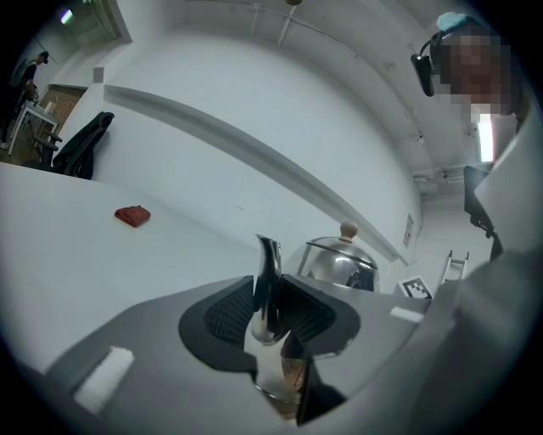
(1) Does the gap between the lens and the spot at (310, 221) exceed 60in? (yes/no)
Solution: no
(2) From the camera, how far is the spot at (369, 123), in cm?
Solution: The spot at (369, 123) sits about 122.6cm away.
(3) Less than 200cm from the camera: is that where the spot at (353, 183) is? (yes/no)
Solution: yes
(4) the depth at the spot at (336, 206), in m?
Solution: I'd say 1.210m.
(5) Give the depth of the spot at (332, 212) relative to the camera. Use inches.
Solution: It's roughly 47.5in from the lens.
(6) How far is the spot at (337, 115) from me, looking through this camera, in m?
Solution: 1.054m or so.
